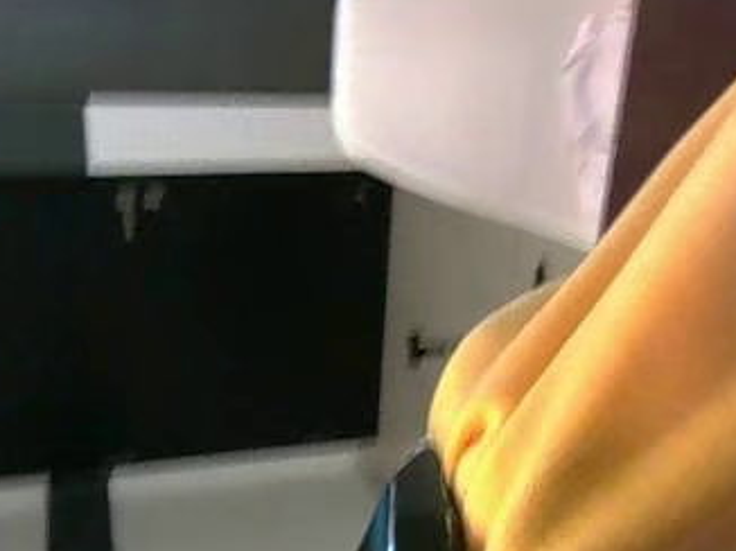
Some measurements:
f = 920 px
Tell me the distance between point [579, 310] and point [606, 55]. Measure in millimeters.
Around 1060 millimetres.
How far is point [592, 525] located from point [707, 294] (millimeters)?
Around 21 millimetres.
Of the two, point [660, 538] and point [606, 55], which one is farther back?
Point [606, 55].
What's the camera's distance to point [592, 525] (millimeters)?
Around 72 millimetres.
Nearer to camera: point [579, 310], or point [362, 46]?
Point [579, 310].
